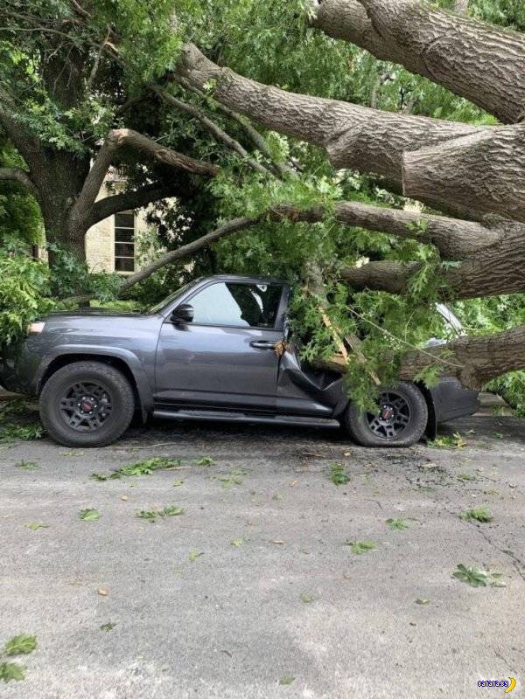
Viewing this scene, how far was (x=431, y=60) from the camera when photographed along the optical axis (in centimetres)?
395

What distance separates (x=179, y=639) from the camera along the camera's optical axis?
2664 millimetres

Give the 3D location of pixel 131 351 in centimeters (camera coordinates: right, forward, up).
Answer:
(-128, 566, -2)

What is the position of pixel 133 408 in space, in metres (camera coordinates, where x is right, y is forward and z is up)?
(-1.27, 5.69, -0.58)

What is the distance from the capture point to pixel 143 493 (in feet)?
15.0

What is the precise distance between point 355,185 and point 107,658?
644cm

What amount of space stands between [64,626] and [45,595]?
0.33m

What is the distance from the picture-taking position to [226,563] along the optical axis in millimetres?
3441

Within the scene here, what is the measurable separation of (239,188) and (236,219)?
18.3 inches

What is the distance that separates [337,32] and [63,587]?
574cm

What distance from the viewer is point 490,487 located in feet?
16.8

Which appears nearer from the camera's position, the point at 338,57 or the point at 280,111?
the point at 280,111

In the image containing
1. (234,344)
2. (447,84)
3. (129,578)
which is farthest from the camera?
(234,344)

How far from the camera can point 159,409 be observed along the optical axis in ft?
19.1

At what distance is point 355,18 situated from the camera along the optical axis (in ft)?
18.2

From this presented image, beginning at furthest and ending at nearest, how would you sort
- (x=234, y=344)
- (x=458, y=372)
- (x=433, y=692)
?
(x=234, y=344) → (x=458, y=372) → (x=433, y=692)

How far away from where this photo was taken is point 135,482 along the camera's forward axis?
4805mm

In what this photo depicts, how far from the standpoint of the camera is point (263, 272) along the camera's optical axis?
6.72m

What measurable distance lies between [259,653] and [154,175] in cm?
930

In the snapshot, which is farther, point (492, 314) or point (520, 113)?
point (492, 314)

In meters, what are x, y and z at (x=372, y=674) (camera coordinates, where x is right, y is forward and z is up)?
(0.47, 2.47, -1.40)

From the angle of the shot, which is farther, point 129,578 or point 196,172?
point 196,172

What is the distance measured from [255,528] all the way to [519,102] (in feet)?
10.5
